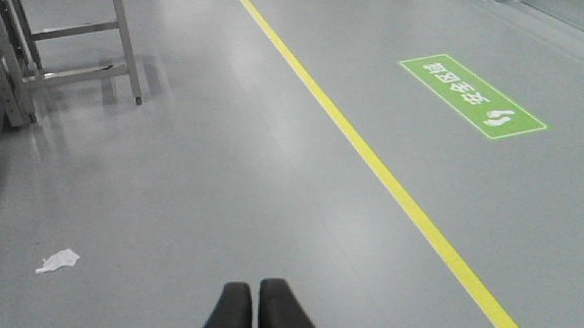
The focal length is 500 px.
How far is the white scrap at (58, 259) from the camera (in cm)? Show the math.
Real span ≈ 10.8 cm
Endpoints: (42, 264), (78, 255)
Span in pixels = √((78 - 42)² + (264 - 255)²) = 37 px
Distance from the camera = focal length · real span / span in pixels = 500 · 10.8 / 37 = 145.9 cm
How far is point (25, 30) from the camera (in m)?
2.52
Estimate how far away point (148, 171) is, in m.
1.88
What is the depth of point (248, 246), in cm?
155.5
